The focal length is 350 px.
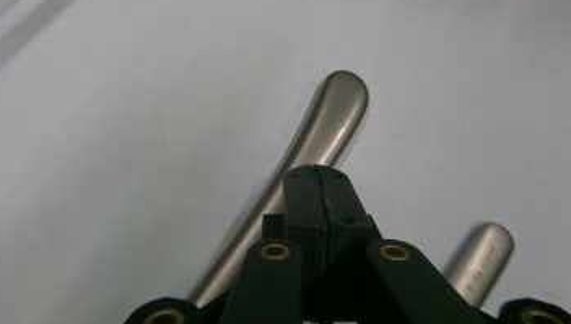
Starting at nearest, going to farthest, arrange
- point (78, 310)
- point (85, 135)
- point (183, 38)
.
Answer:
point (78, 310)
point (85, 135)
point (183, 38)

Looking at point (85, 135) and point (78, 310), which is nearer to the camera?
point (78, 310)

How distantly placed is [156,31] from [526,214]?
15.4 cm

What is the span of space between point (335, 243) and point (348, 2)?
0.125 metres

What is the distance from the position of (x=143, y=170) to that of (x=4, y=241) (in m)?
0.044

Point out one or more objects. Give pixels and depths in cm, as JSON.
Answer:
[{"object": "steel utensil", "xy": [319, 135], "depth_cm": 12.6}]

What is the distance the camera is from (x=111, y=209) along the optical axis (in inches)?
4.27

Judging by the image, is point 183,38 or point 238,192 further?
point 183,38

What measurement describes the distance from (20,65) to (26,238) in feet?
0.214

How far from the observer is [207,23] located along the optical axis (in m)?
0.145

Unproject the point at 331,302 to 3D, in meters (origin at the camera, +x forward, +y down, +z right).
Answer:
(0.075, 0.030, 0.010)

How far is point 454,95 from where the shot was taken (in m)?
0.144

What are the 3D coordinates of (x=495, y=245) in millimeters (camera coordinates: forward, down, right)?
(117, 28, 70)

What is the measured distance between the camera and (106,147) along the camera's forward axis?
0.384 ft

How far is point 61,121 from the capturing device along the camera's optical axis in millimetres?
119

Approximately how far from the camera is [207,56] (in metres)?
0.138

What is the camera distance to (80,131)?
0.118 meters

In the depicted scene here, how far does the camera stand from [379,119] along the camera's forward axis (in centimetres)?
13.5
